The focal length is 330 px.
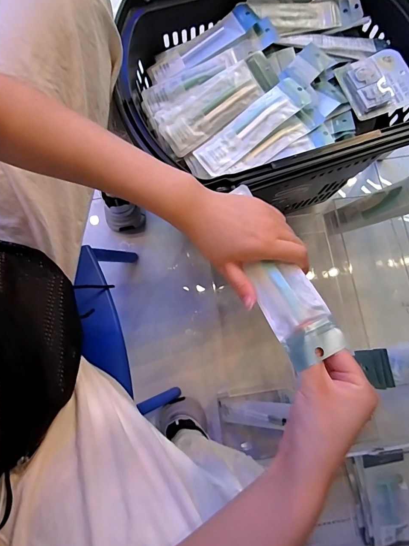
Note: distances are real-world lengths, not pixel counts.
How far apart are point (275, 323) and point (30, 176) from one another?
323mm

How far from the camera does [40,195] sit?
393 millimetres

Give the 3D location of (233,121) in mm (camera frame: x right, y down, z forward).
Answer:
(44, -230, 479)

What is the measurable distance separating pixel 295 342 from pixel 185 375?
1.645ft

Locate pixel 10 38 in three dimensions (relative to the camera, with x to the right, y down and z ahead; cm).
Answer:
(-20.5, -25.0, 33.8)

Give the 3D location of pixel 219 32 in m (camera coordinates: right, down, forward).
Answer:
(0.025, -0.390, 0.507)

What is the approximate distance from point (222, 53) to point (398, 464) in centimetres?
80.8

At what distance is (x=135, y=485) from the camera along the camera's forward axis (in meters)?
0.321

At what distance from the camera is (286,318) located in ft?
0.950

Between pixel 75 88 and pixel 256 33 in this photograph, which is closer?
pixel 75 88

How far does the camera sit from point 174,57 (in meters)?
0.523

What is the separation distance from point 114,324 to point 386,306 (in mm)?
624

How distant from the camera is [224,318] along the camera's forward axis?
75.7 centimetres

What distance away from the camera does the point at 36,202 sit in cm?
38.8

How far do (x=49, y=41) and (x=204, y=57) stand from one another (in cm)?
25.8

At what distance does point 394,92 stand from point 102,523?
0.649 metres

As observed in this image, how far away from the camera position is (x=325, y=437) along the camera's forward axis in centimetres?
24.0

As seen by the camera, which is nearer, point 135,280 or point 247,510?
point 247,510

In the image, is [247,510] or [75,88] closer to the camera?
[247,510]

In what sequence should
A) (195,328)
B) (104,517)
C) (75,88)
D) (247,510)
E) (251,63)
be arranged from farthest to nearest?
1. (195,328)
2. (251,63)
3. (75,88)
4. (104,517)
5. (247,510)

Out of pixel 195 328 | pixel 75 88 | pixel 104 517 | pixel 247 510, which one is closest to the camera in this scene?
pixel 247 510

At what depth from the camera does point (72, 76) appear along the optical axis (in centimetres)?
36.3

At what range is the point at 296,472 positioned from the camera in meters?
0.237
